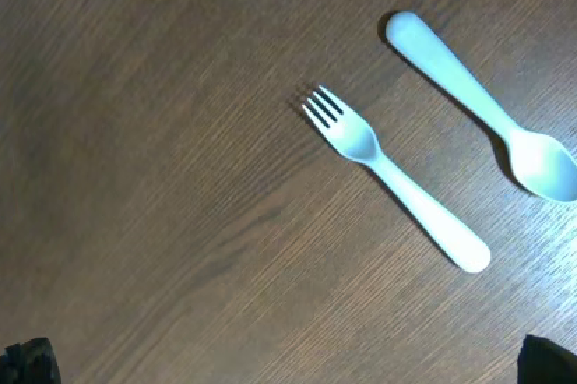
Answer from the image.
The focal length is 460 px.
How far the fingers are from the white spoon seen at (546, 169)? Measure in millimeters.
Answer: 259 millimeters.
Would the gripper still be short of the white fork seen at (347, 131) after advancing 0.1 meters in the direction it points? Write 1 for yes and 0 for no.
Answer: 1
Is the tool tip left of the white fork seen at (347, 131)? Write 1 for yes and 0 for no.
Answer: 1
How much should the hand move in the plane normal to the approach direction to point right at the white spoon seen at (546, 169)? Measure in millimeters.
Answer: 168 millimeters right, then 30 millimeters down.
